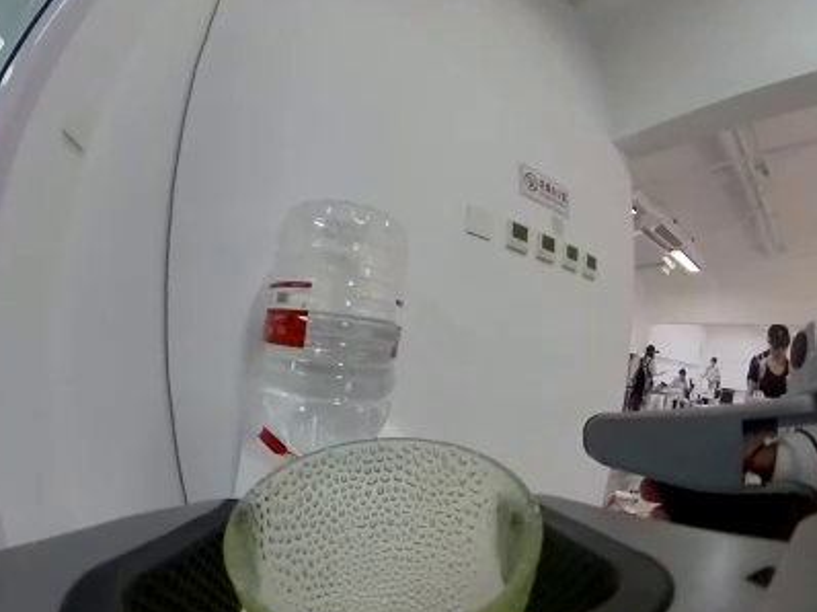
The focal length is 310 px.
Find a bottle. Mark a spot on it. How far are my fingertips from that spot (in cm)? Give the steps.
Where the fingertips would meet: at (401, 483), depth ≈ 11.0 cm
Bottle: at (325, 374), depth ≈ 47.2 cm
Ahead = object depth - fingertip depth = 47.2 - 11.0 = 36.2 cm
Right of the fingertips ≈ -9.3 cm
Down from the fingertips ≈ -0.1 cm
Straight-line distance = √(ahead² + right² + down²) = √(36.2² + (-9.3)² + (-0.1)²) = 37.4 cm
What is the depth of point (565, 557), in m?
0.062
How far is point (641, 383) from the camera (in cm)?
492.4
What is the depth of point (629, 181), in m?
1.232
